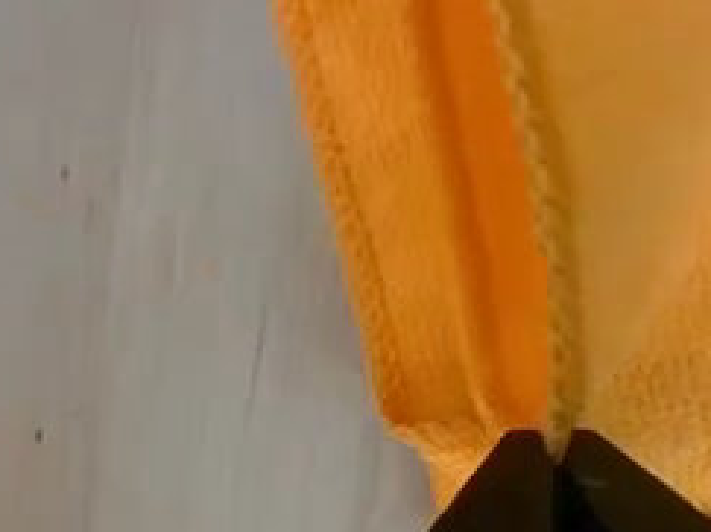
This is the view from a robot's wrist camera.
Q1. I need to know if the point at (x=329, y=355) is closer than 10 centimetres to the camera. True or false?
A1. false

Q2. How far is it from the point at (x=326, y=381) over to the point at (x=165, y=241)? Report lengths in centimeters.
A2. 3.6 centimetres

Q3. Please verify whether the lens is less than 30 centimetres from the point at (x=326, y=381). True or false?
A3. true

